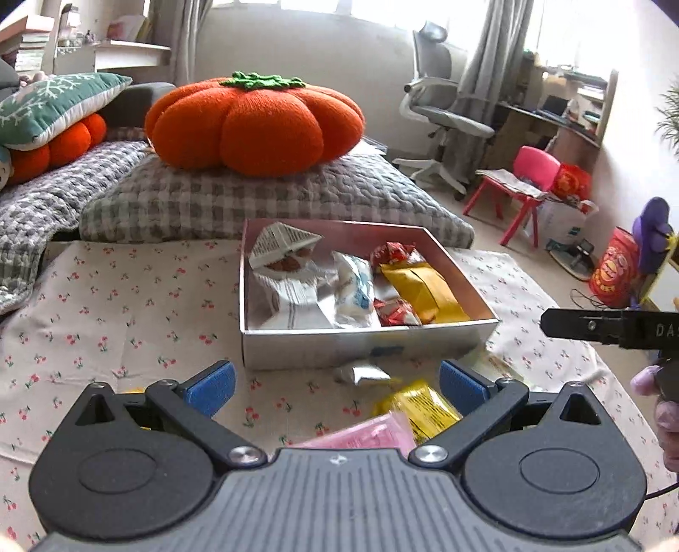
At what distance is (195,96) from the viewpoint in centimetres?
36.0

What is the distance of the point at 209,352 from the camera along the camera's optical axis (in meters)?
0.270

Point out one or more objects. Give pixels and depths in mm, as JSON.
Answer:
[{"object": "cherry-print cloth", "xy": [127, 305], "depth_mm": 290}, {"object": "shallow pink box", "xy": [369, 339], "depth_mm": 263}, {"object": "small yellow packet", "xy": [418, 407], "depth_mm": 229}, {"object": "pink packet", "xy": [365, 435], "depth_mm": 196}]

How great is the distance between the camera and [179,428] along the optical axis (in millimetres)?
70

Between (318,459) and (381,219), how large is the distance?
44.1cm

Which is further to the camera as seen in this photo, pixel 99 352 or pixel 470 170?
pixel 470 170

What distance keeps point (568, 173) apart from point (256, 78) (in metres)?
1.570

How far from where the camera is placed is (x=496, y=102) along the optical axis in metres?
1.770

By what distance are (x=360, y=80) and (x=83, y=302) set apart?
2240 millimetres

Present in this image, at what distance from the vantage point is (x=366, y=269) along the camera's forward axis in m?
0.363

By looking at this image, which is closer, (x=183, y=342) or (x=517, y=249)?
(x=183, y=342)

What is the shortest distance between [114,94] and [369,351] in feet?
2.622

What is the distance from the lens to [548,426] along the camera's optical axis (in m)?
0.061

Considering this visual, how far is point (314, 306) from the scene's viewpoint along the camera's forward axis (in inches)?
11.00

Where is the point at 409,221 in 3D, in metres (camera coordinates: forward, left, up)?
(0.484, -0.115, 0.107)

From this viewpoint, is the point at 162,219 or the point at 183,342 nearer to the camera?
the point at 183,342

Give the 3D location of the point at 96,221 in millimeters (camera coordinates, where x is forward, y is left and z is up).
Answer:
(342, 337, 95)

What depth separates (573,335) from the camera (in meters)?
0.149
